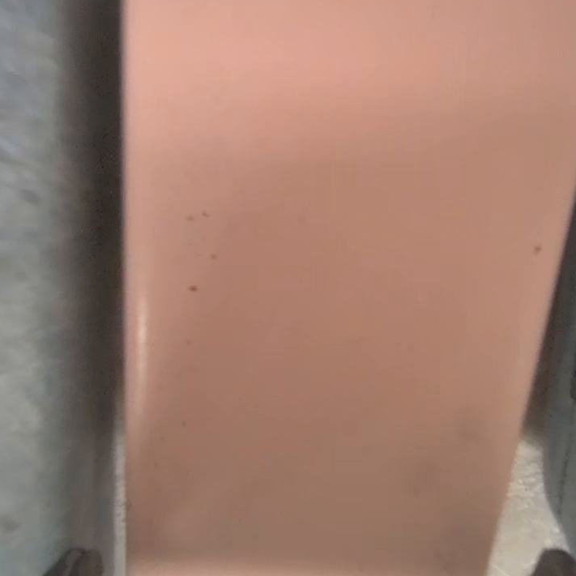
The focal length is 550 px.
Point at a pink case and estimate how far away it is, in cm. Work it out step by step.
Pixel: (367, 83)
Edges: (125, 245), (562, 245)
Size in the image = 562 - 125 = 437 px
True size: about 6.2 cm
Distance = focal length * true size / size in the image = 550 * 6.2 / 437 = 7.8 cm
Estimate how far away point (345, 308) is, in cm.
8.0
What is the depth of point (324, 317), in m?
0.080
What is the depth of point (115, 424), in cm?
10.3
